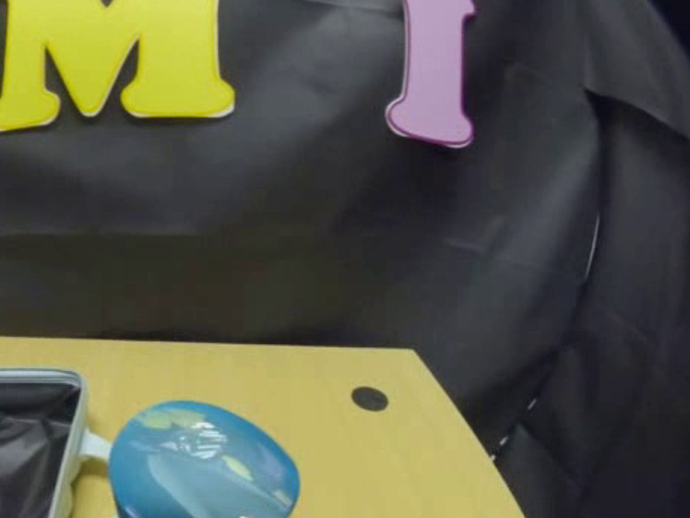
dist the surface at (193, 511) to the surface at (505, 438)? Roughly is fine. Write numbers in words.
One thousand two hundred four millimetres

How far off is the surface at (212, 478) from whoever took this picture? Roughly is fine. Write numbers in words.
Seventy-six millimetres

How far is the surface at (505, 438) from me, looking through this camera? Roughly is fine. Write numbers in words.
One thousand one hundred seven millimetres

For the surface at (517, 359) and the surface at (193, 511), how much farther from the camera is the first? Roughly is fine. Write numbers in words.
Nine hundred forty-nine millimetres

